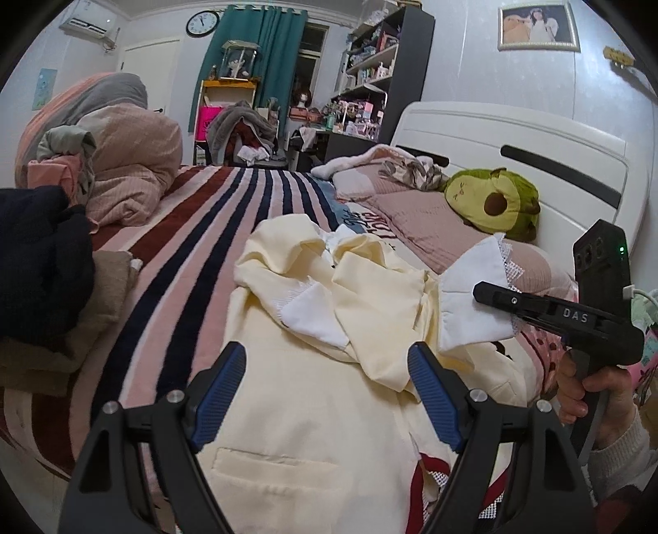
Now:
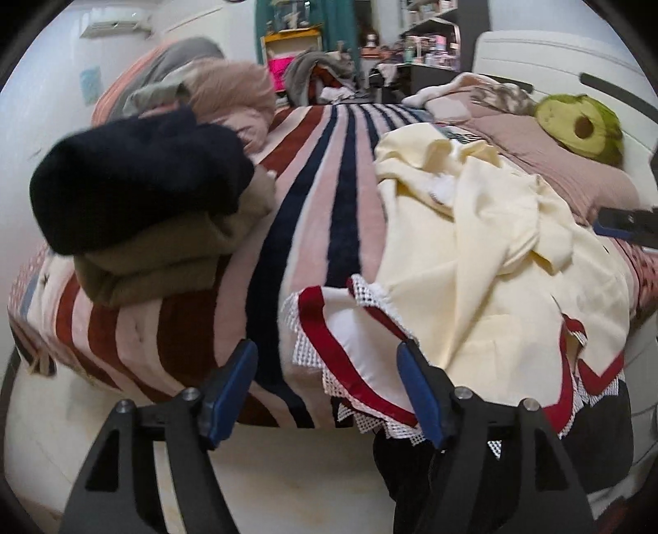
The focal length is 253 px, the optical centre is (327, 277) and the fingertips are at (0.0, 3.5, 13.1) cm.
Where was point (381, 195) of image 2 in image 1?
[228, 309]
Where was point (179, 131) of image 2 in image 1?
[34, 224]
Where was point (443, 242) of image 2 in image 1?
[279, 374]
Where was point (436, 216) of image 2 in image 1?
[283, 339]
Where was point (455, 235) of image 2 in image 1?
[297, 364]
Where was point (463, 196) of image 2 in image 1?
[320, 312]
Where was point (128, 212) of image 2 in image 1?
out of view
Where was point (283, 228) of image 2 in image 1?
[128, 340]
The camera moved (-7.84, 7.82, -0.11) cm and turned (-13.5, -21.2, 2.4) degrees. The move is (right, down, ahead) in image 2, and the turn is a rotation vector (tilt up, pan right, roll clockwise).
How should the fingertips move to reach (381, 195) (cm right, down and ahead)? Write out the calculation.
Same point in image 1: (228, 309)
Lens distortion: too large to triangulate
Depth by eye ≈ 31.2 cm
Right of the camera ≈ 7.1 cm
Down from the camera ≈ -10.6 cm
Offset = (right, down, depth) − fingertips = (7.1, -10.6, 31.2) − (0.0, 3.5, 13.1) = (7.1, -14.1, 18.1) cm
Would closing now pinch that exact spot? no
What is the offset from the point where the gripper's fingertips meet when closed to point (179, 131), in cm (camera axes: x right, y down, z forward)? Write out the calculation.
Same point in image 1: (34, 224)
Lens distortion: too large to triangulate
Depth by eye ≈ 19.0 cm
Right of the camera ≈ -14.9 cm
Down from the camera ≈ -14.7 cm
Offset = (right, down, depth) − fingertips = (-14.9, -14.7, 19.0) − (0.0, 3.5, 13.1) = (-14.9, -18.2, 5.9) cm
Would closing now pinch that exact spot? no
